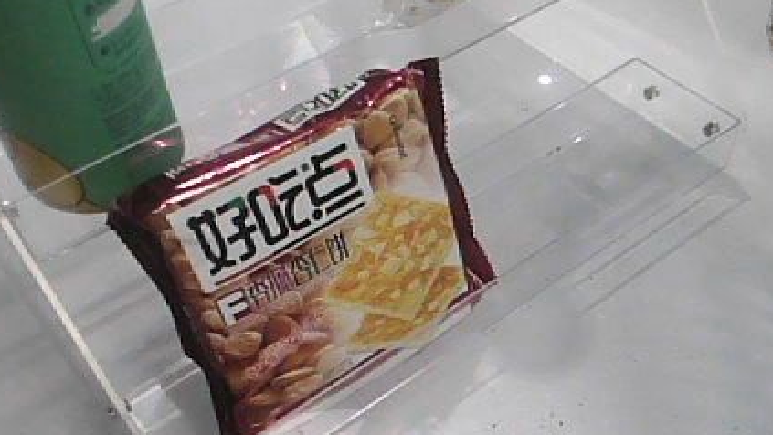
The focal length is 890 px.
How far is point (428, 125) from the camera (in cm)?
37.5
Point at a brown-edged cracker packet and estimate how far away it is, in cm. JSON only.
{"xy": [307, 251], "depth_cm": 35.8}
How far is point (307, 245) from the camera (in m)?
0.357
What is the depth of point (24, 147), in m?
0.330
